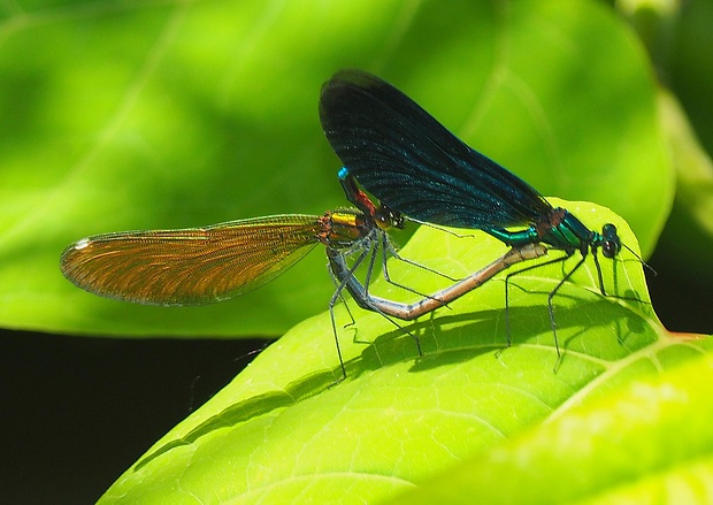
### How far away from the viewer does the mating damselfly pair sit? Round it.
7 inches

### Now find how far the mating damselfly pair at (x=359, y=231) is from the spot at (x=271, y=318). Round it.
1 inch

### How far does the spot at (x=232, y=316) sit from the spot at (x=529, y=127)? Round it.
2 inches

### Compute the depth of the spot at (x=232, y=316) in camera coordinates. Round it.
8 inches

### Need depth of the spot at (x=213, y=185) from the camera. Round it.
8 inches

### Give the depth of the spot at (x=529, y=127) relative to the camera. Round it.
8 inches

### Where along the depth axis is the spot at (x=271, y=318), counting from the camera? Round it.
8 inches

